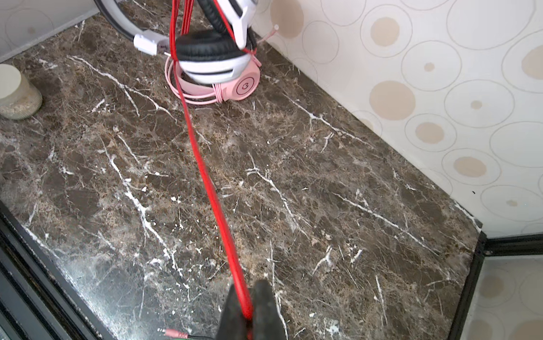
- What's the depth to pixel x=120, y=254? Measure in inches. Use a full sentence.
- Pixel x=120, y=254 lies at roughly 17.5 inches from the camera.
- What's the depth to pixel x=378, y=206? Measure in inches. Use a full sentence.
- Pixel x=378, y=206 lies at roughly 24.5 inches from the camera.
- What's the depth to pixel x=126, y=310? Measure in inches. Use a full sentence.
- Pixel x=126, y=310 lies at roughly 16.6 inches from the camera.
